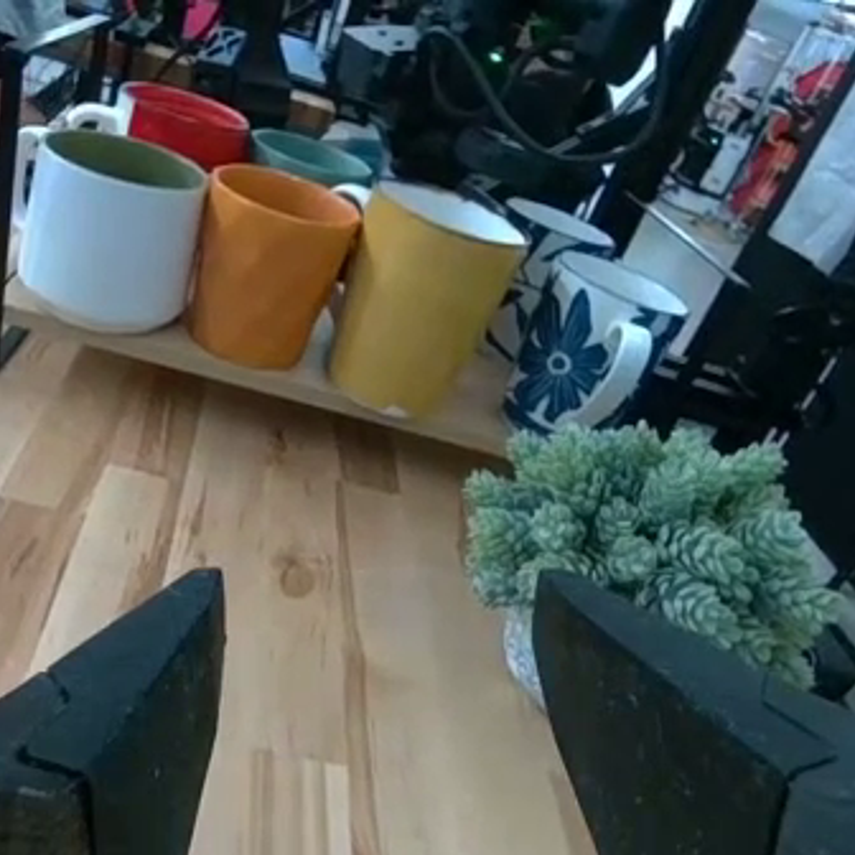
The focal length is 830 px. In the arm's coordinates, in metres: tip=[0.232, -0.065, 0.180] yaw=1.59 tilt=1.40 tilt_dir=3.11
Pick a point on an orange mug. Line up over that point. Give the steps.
Orange mug: at (278, 225)
Going straight down, the gripper lands: below the picture
Gap right in the picture ~ -0.018 m
Gap up in the picture ~ 0.361 m
Picture right, in the arm's axes = (cos(yaw), sin(yaw)) = (cos(1.59), sin(1.59)) = (-0.019, 1.000)
Picture up, in the arm's axes = (-sin(yaw), cos(yaw)) = (-1.000, -0.019)
Move = gap right * picture right + gap up * picture up = -0.018 * (-0.019, 1.000) + 0.361 * (-1.000, -0.019) = (-0.361, -0.025) m
Target = tip + move = (0.232, -0.065) + (-0.361, -0.025) = (-0.129, -0.090) m
Length of the move = sqrt((-0.361)**2 + (-0.025)**2) = 0.362 m
Lined up before the move (within 0.02 m)? 0.362 >= 0.02, so no
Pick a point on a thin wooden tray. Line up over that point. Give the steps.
Thin wooden tray: at (466, 423)
Going straight down, the gripper lands: below the picture
Gap right in the picture ~ 0.132 m
Gap up in the picture ~ 0.387 m
Picture right, in the arm's axes = (cos(yaw), sin(yaw)) = (cos(1.59), sin(1.59)) = (-0.019, 1.000)
Picture up, in the arm's axes = (-sin(yaw), cos(yaw)) = (-1.000, -0.019)
Move = gap right * picture right + gap up * picture up = 0.132 * (-0.019, 1.000) + 0.387 * (-1.000, -0.019) = (-0.390, 0.125) m
Target = tip + move = (0.232, -0.065) + (-0.390, 0.125) = (-0.158, 0.060) m
Length of the move = sqrt((-0.390)**2 + 0.125**2) = 0.410 m
Lined up before the move (within 0.02 m)? 0.410 >= 0.02, so no
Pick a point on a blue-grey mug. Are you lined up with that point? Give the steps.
Blue-grey mug: at (606, 316)
Going straight down, the gripper lands: below the picture
Gap right in the picture ~ 0.177 m
Gap up in the picture ~ 0.368 m
Picture right, in the arm's axes = (cos(yaw), sin(yaw)) = (cos(1.59), sin(1.59)) = (-0.019, 1.000)
Picture up, in the arm's axes = (-sin(yaw), cos(yaw)) = (-1.000, -0.019)
Move = gap right * picture right + gap up * picture up = 0.177 * (-0.019, 1.000) + 0.368 * (-1.000, -0.019) = (-0.371, 0.170) m
Target = tip + move = (0.232, -0.065) + (-0.371, 0.170) = (-0.139, 0.105) m
Length of the move = sqrt((-0.371)**2 + 0.170**2) = 0.408 m
Lined up (within 0.02 m)? 0.408 >= 0.02, so no
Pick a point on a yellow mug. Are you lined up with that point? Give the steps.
Yellow mug: at (438, 245)
Going straight down, the gripper lands: below the picture
Gap right in the picture ~ 0.069 m
Gap up in the picture ~ 0.364 m
Picture right, in the arm's axes = (cos(yaw), sin(yaw)) = (cos(1.59), sin(1.59)) = (-0.019, 1.000)
Picture up, in the arm's axes = (-sin(yaw), cos(yaw)) = (-1.000, -0.019)
Move = gap right * picture right + gap up * picture up = 0.069 * (-0.019, 1.000) + 0.364 * (-1.000, -0.019) = (-0.365, 0.062) m
Target = tip + move = (0.232, -0.065) + (-0.365, 0.062) = (-0.133, -0.003) m
Length of the move = sqrt((-0.365)**2 + 0.062**2) = 0.370 m
Lined up (within 0.02 m)? 0.370 >= 0.02, so no
